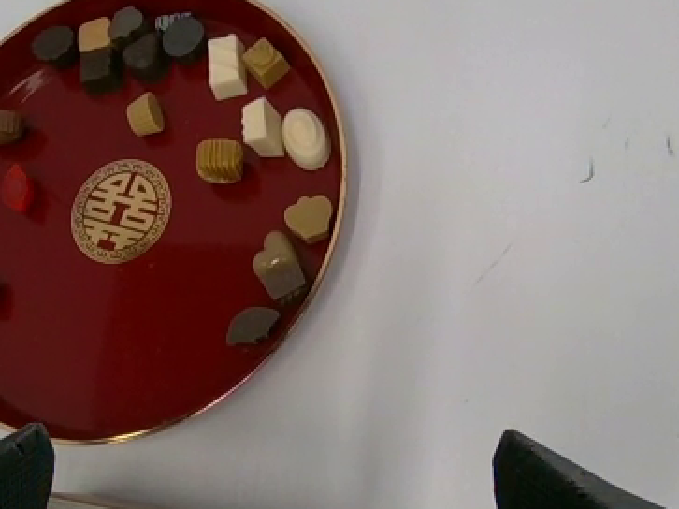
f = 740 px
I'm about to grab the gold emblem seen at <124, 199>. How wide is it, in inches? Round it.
About 3 in.
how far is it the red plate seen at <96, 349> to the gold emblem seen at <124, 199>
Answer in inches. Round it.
Roughly 4 in in a straight line.
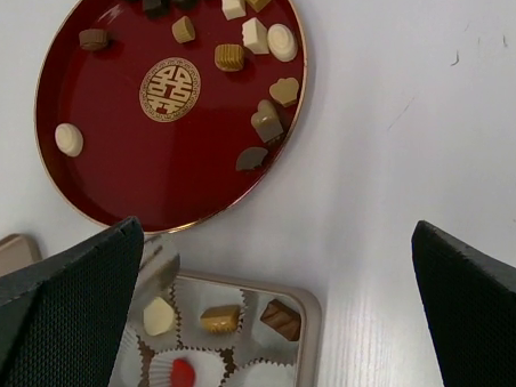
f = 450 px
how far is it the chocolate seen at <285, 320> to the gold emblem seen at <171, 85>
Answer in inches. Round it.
Roughly 10 in in a straight line.
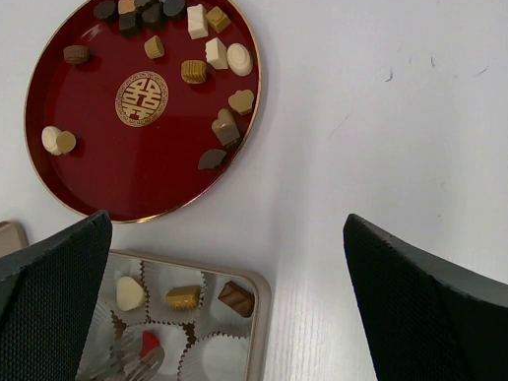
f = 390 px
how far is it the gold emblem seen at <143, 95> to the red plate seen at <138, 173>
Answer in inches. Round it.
Roughly 4 in in a straight line.
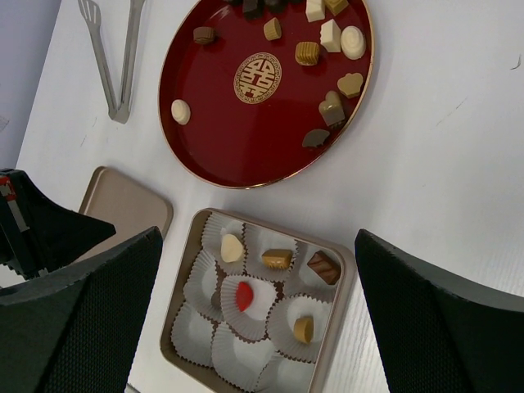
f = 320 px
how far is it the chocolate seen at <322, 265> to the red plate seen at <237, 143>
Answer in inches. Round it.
Roughly 8 in in a straight line.
